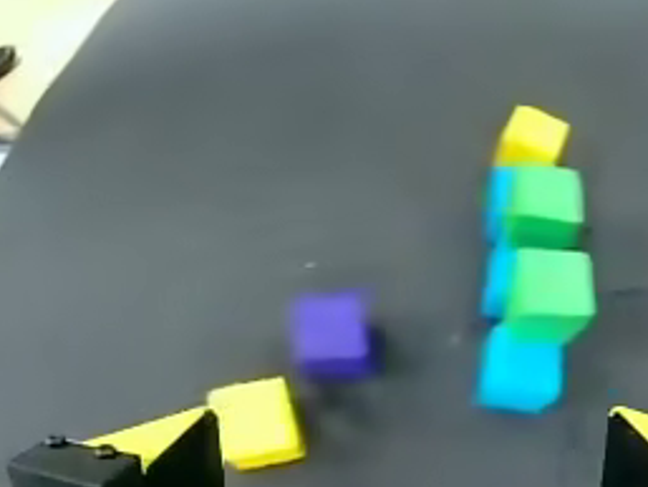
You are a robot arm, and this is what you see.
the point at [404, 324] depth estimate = 10.0 inches
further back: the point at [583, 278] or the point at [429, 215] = The point at [429, 215]
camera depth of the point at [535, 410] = 8.5 inches
